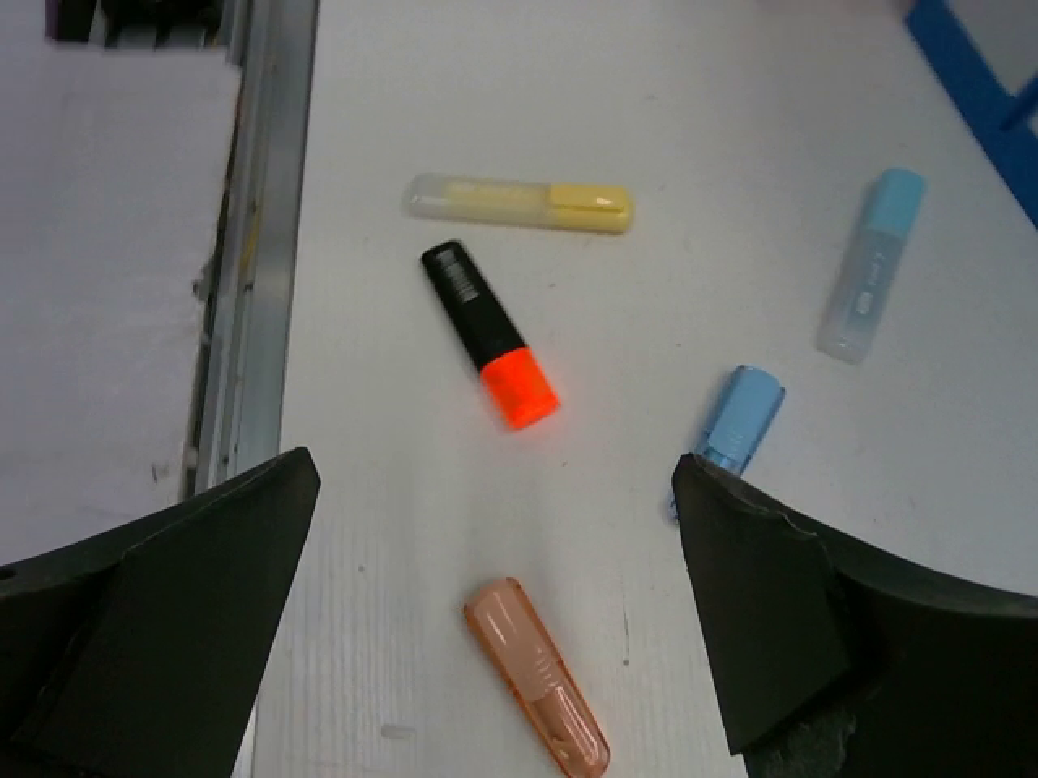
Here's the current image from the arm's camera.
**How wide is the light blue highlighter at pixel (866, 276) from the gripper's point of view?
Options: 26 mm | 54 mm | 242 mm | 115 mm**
26 mm

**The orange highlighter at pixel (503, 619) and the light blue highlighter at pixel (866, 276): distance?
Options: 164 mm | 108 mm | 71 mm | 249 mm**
249 mm

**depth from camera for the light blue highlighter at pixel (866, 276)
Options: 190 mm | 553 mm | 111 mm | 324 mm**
324 mm

